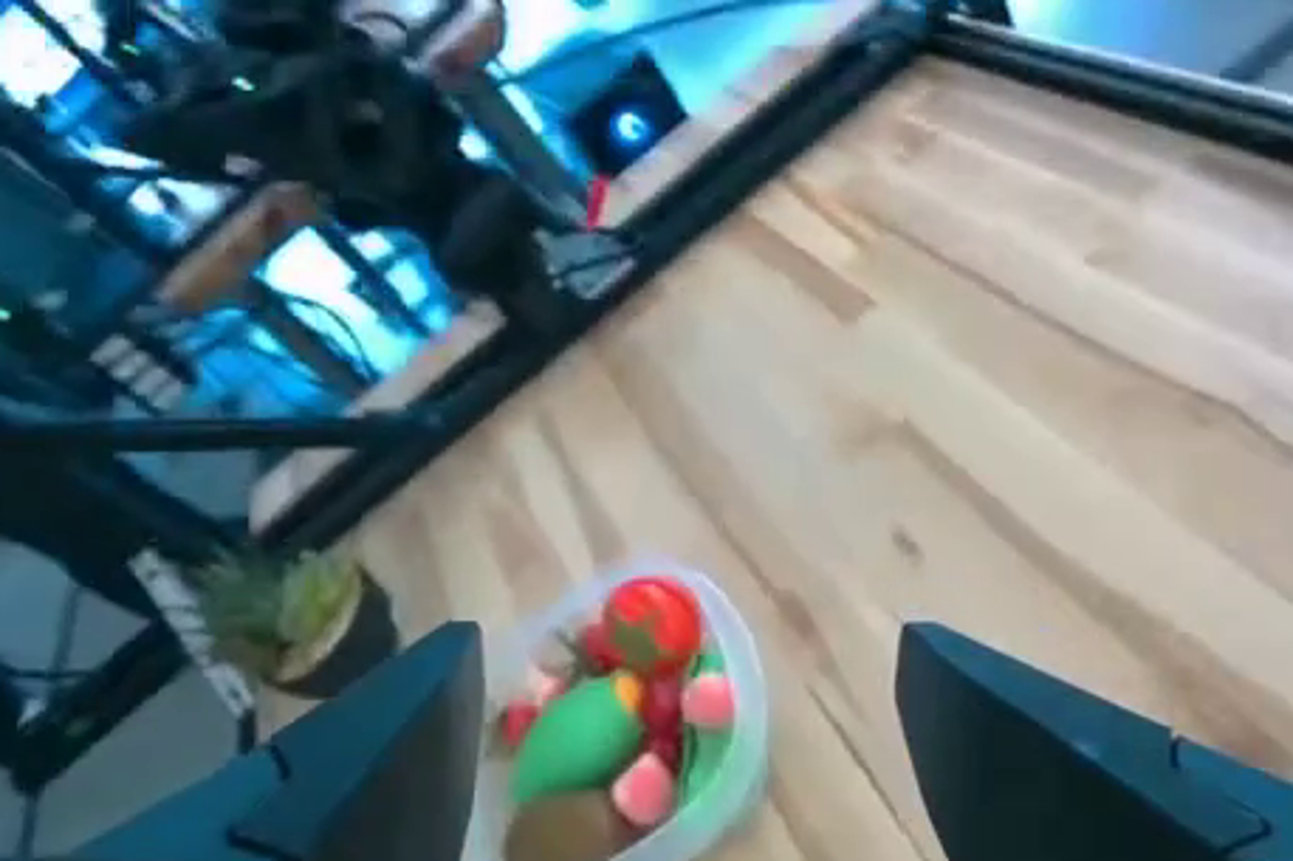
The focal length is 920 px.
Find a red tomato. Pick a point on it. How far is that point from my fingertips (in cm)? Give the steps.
Where the fingertips would meet: at (718, 660), depth: about 10.9 cm
Red tomato: at (653, 611), depth: about 46.3 cm
Ahead = object depth - fingertip depth = 46.3 - 10.9 = 35.4 cm
Right of the fingertips: about 0.2 cm
Down from the fingertips: about 3.6 cm
Straight-line distance = sqrt(ahead^2 + right^2 + down^2) = sqrt(35.4^2 + 0.2^2 + 3.6^2) = 35.6 cm
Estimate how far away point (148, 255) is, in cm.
172.6
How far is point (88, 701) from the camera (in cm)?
80.0
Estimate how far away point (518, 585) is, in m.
0.61
